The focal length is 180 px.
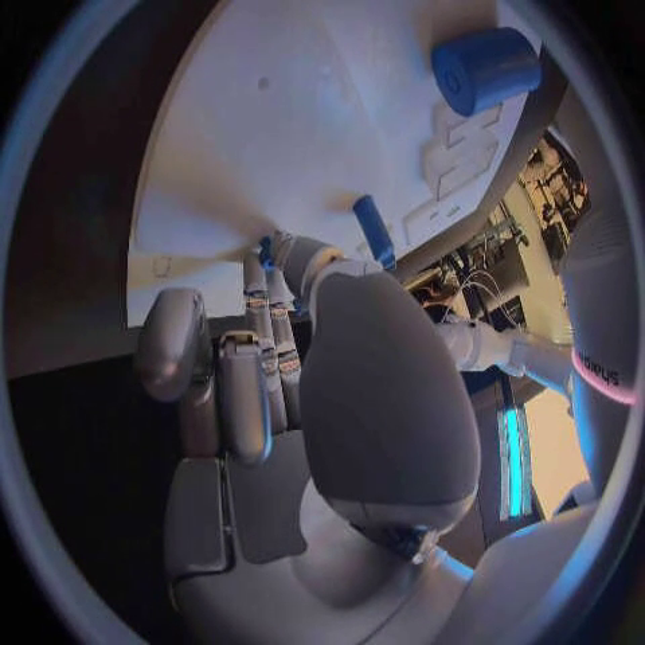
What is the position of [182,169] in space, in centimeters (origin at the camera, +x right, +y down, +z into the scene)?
(-6.0, -5.3, 5.5)

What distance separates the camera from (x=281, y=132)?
64 mm

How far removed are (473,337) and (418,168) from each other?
0.377 metres

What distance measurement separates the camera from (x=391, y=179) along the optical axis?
122mm

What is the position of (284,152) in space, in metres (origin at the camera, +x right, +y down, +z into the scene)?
(-0.017, -0.068, 0.074)

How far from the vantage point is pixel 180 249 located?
91 mm

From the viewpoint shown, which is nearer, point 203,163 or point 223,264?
point 203,163

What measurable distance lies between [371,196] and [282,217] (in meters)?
0.067

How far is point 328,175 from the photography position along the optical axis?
99 mm

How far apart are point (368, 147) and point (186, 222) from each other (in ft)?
0.370

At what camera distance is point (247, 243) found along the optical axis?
0.122 m

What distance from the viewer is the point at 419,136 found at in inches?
3.45

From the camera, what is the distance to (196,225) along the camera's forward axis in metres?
0.084

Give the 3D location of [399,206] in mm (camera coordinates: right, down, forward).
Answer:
(84, -97, 163)

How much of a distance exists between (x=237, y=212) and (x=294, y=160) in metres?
0.042

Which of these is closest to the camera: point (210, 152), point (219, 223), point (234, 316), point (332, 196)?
point (210, 152)

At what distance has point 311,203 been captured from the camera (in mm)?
116

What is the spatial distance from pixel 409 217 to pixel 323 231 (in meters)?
0.116

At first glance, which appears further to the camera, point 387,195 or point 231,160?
point 387,195

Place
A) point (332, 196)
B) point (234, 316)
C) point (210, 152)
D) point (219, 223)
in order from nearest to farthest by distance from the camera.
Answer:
point (210, 152) → point (219, 223) → point (332, 196) → point (234, 316)

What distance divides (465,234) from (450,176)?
467 mm

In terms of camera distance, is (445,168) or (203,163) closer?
(203,163)

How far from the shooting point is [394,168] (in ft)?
0.368
